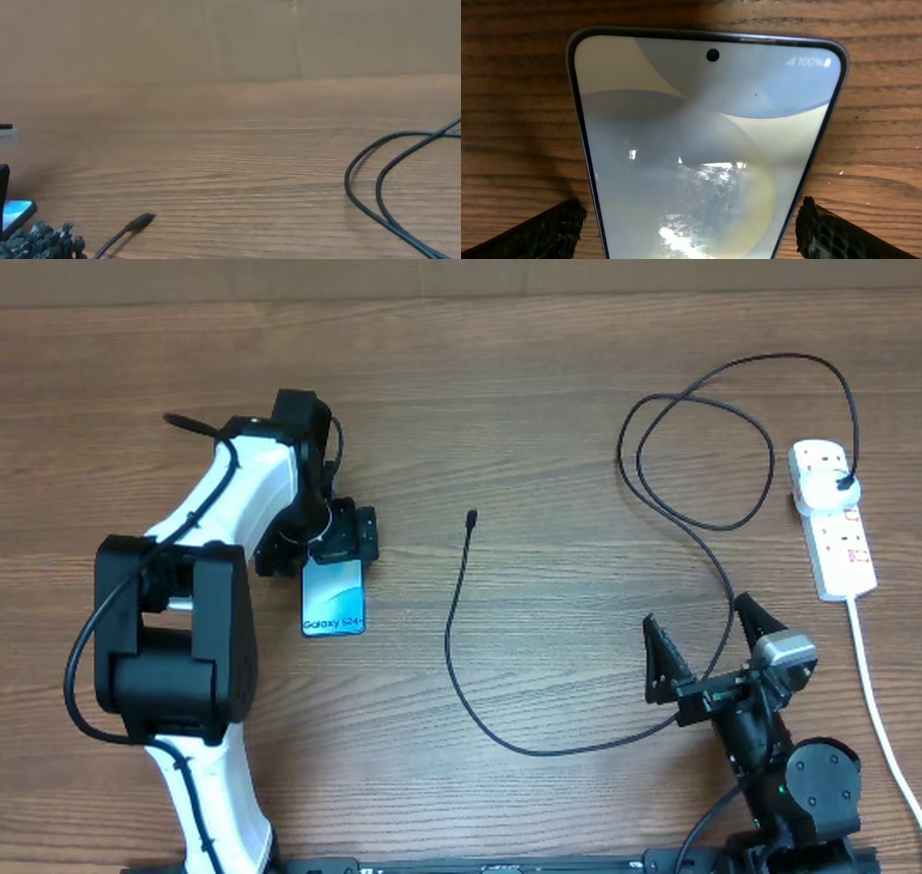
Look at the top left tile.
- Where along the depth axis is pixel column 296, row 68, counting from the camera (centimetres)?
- 64.2 cm
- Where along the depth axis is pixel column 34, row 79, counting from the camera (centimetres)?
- 86.1 cm
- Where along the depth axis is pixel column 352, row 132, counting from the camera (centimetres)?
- 47.9 cm
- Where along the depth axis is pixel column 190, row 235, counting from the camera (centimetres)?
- 38.4 cm
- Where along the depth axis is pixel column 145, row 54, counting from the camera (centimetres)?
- 73.3 cm
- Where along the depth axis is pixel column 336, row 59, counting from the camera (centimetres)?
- 61.1 cm
